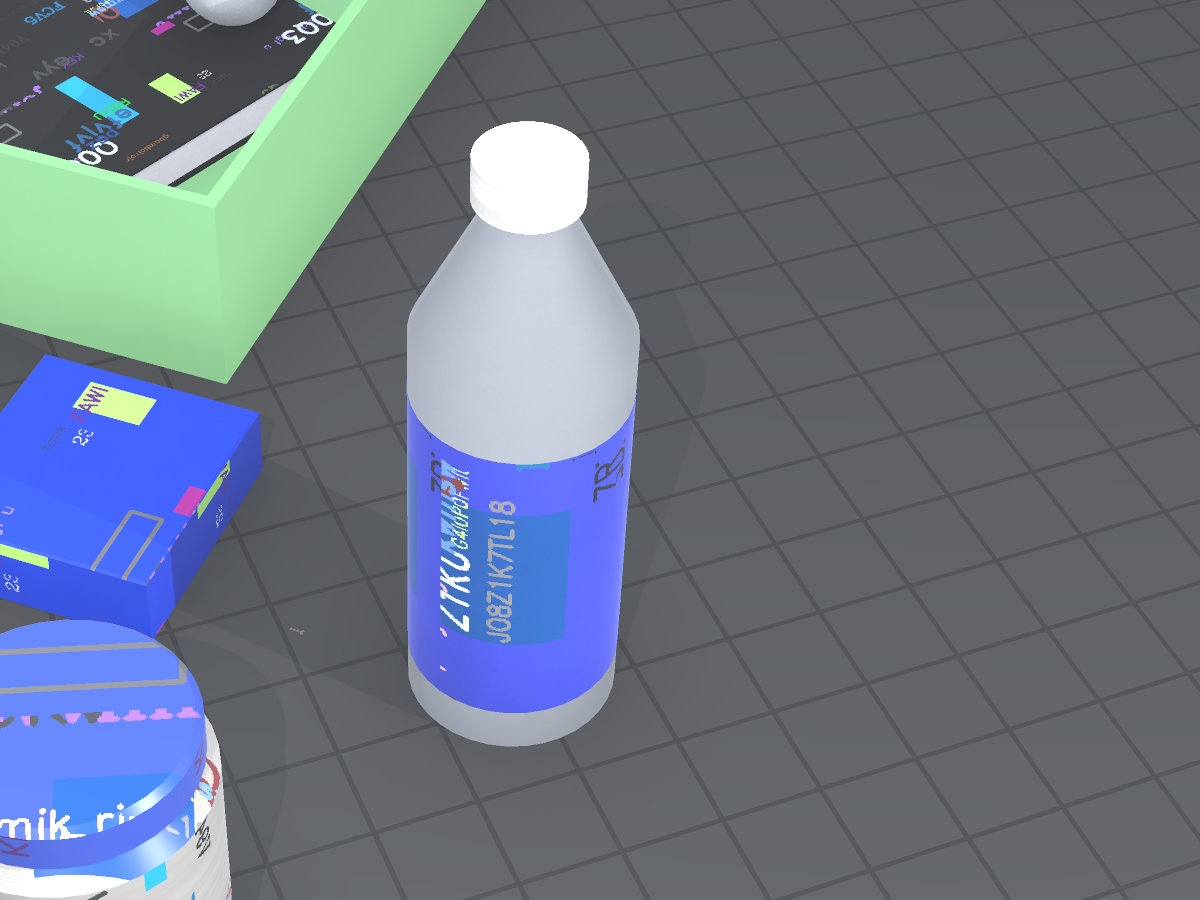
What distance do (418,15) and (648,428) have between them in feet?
0.66

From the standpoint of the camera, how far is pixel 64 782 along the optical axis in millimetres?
622

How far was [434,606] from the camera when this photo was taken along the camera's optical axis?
744mm

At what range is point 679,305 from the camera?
36.26 inches

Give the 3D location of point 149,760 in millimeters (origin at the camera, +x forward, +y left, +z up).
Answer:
(628, 108, -74)

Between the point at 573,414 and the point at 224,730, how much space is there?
0.16 metres

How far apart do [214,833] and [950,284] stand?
1.287ft

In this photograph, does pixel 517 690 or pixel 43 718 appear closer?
pixel 43 718

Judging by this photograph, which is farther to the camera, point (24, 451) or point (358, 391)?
point (358, 391)

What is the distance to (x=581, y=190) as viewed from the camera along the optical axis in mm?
661

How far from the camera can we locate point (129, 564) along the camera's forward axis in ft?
2.56

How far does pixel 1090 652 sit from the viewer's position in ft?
2.66

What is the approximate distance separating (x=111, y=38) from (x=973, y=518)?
378 millimetres

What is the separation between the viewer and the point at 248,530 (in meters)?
0.83

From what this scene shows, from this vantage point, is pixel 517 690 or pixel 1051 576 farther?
pixel 1051 576

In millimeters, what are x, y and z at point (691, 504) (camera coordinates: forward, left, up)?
(849, -30, -18)

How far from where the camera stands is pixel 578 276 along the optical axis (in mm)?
675

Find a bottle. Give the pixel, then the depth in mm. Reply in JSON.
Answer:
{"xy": [519, 453], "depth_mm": 690}
